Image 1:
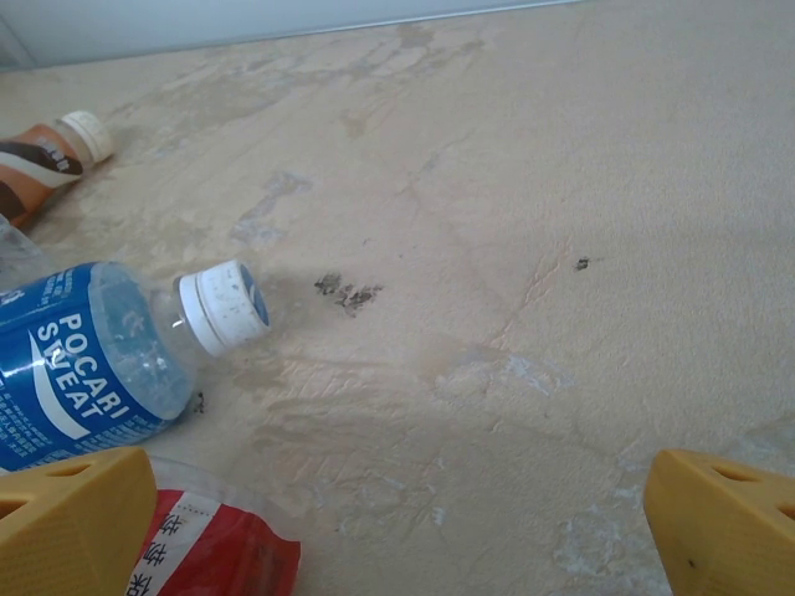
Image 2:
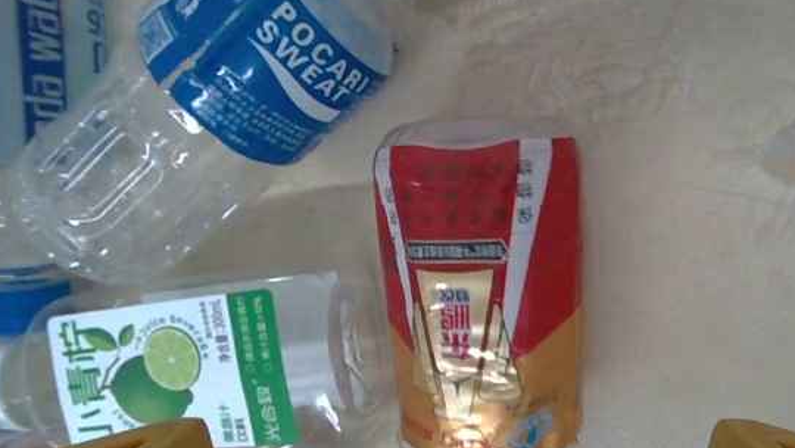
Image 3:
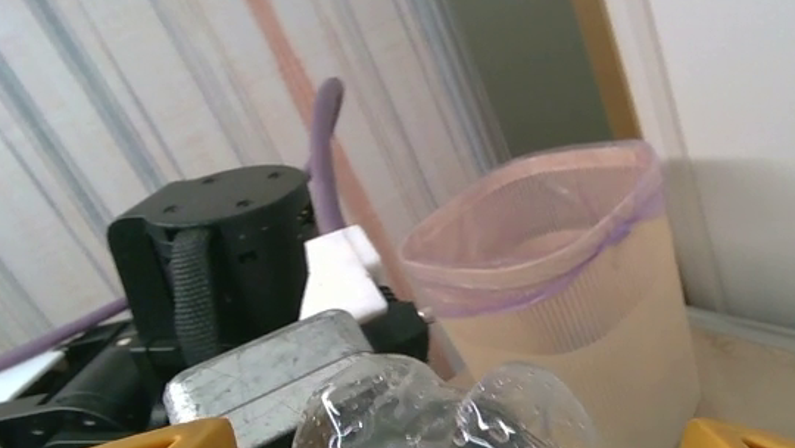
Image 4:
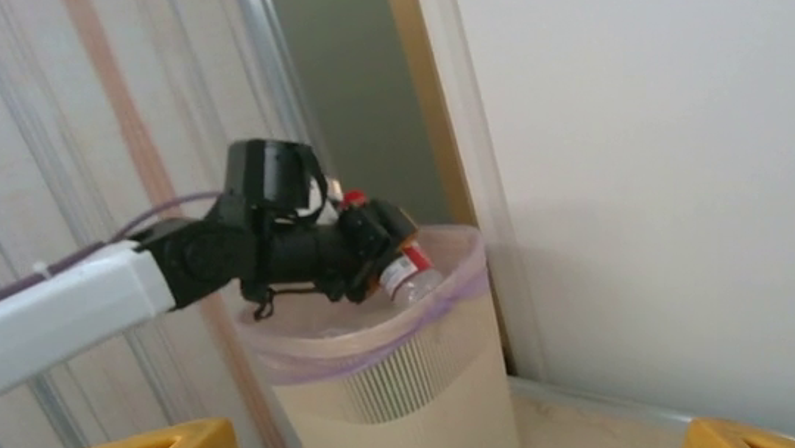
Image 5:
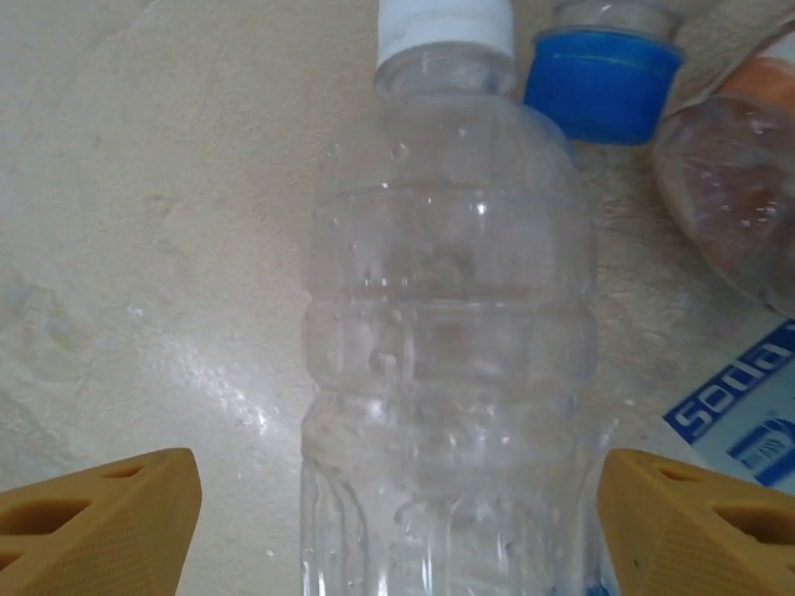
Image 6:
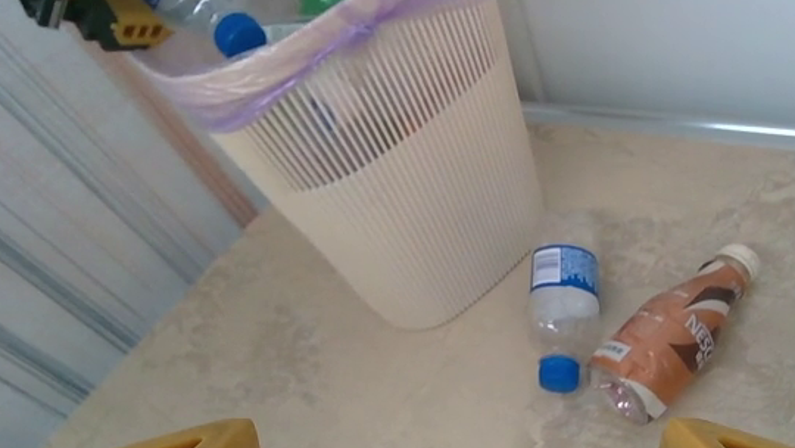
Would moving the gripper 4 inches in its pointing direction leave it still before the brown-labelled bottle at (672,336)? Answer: Yes
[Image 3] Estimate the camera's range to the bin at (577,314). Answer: Estimated at 20.0 inches.
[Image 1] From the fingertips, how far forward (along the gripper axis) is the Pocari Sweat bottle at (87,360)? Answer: 2.0 inches from the fingertips.
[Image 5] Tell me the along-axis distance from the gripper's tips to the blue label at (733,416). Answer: Estimated 0.8 inches.
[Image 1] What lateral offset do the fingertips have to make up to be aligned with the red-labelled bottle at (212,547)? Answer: Maybe 1.6 inches to the left.
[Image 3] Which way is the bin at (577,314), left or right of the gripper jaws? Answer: Right, no doubt.
